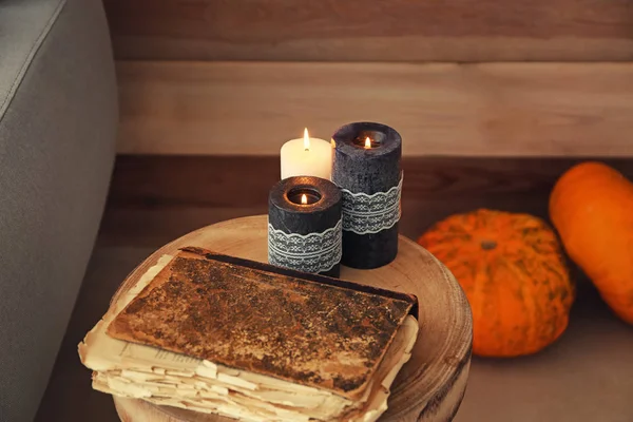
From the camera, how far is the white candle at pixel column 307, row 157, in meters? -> approximately 1.24 metres
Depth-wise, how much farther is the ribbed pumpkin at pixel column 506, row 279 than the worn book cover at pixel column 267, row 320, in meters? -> approximately 0.49 metres
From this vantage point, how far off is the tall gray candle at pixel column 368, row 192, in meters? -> approximately 1.18 metres
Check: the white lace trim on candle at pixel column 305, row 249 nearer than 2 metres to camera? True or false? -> true
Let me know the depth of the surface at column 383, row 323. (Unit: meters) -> approximately 1.09 metres
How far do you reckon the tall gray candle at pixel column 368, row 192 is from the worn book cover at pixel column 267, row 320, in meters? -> approximately 0.18 metres
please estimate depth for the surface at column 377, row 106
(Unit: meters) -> approximately 1.76 metres
